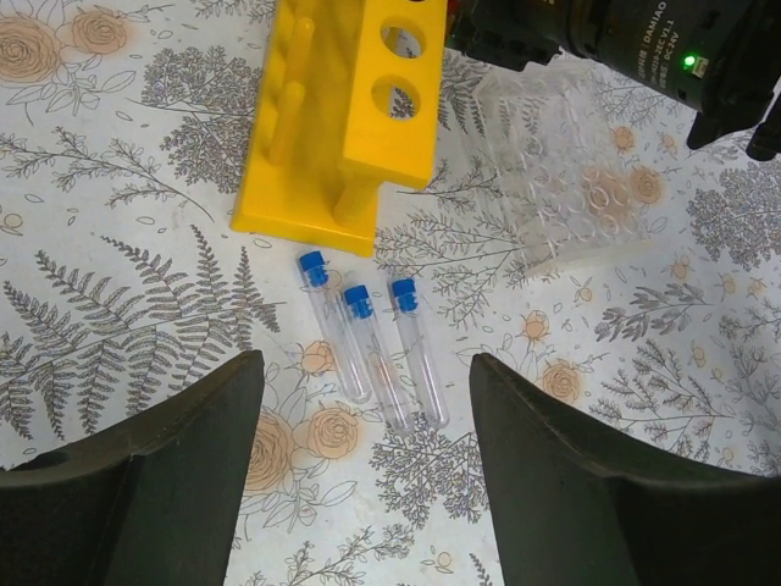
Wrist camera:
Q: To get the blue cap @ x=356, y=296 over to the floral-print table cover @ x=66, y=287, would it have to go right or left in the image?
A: left
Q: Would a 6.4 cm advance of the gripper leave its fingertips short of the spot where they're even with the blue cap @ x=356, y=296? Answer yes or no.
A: yes
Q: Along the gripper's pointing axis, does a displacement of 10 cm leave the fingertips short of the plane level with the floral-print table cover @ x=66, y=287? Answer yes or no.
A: no
